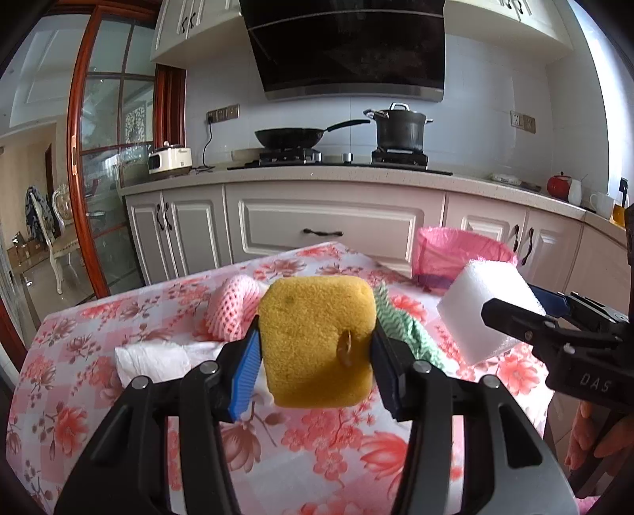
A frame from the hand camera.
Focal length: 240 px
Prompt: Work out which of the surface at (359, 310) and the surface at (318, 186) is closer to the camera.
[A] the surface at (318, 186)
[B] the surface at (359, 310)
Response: [B]

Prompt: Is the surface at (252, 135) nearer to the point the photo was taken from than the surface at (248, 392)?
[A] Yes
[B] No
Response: [B]

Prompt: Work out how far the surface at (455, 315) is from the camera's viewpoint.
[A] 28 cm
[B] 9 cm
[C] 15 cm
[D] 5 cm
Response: [C]

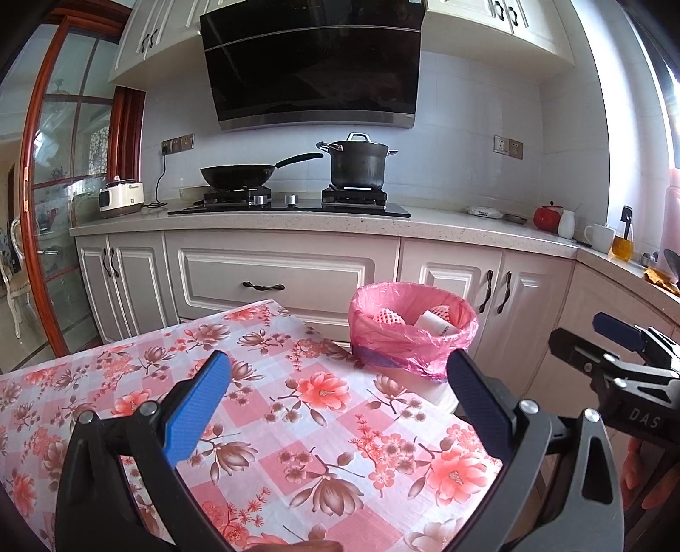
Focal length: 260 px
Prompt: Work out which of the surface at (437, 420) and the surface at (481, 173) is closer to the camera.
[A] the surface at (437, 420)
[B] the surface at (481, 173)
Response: [A]

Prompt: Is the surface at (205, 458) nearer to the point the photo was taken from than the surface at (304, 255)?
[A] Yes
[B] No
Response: [A]

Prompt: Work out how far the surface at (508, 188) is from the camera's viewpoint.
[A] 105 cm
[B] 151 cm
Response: [A]

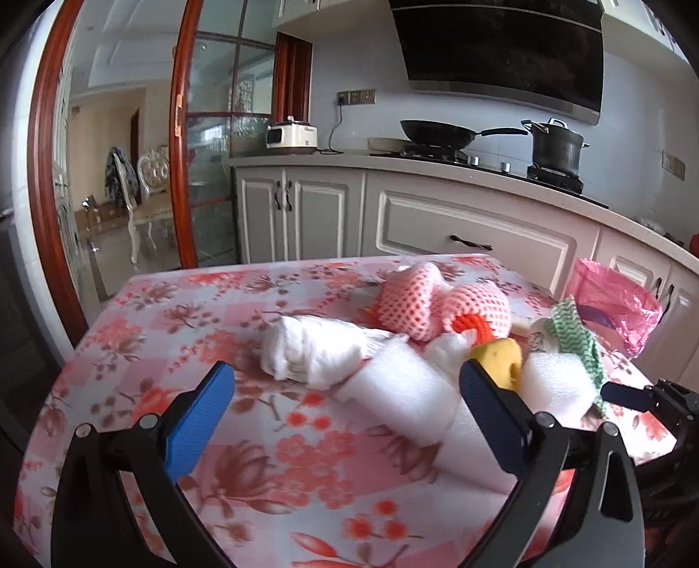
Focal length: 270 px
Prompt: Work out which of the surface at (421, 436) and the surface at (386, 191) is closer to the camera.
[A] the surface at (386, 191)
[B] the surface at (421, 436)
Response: [B]

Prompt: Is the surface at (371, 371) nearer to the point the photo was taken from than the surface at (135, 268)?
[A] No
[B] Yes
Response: [B]

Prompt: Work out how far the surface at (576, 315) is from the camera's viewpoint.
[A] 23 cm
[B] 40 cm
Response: [A]

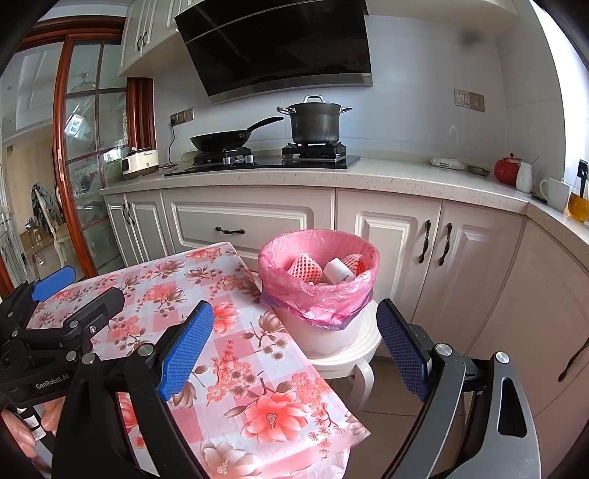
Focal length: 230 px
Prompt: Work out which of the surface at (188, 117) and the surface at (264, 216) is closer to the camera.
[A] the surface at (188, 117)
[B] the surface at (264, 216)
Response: [B]

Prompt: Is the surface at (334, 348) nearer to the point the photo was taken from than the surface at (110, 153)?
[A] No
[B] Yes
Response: [B]

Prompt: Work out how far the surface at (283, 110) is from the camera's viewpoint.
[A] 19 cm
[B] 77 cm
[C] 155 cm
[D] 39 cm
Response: [B]

